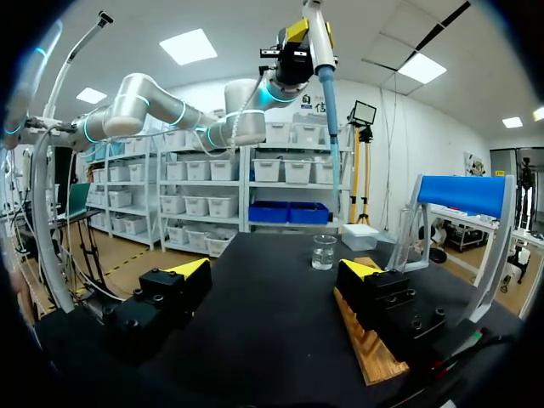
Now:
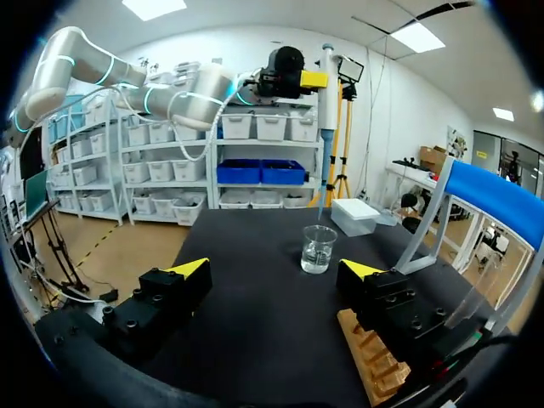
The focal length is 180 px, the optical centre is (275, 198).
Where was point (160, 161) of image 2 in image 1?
[196, 197]
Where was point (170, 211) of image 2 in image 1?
[203, 243]
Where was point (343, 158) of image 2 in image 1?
[364, 198]
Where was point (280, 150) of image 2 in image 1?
[306, 193]
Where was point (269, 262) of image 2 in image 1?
[289, 263]
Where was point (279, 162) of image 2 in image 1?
[305, 204]
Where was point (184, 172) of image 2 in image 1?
[218, 208]
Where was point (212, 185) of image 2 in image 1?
[243, 223]
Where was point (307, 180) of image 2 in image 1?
[331, 220]
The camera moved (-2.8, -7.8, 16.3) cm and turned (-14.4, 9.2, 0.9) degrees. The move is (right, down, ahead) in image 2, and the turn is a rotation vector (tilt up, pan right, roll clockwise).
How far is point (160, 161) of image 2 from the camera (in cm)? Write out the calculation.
Same point in image 1: (196, 197)
Lens distortion: too large to triangulate
Depth by eye ≈ 155.1 cm
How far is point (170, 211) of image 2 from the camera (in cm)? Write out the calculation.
Same point in image 1: (203, 243)
Lens distortion: too large to triangulate
Depth by eye ≈ 171.4 cm
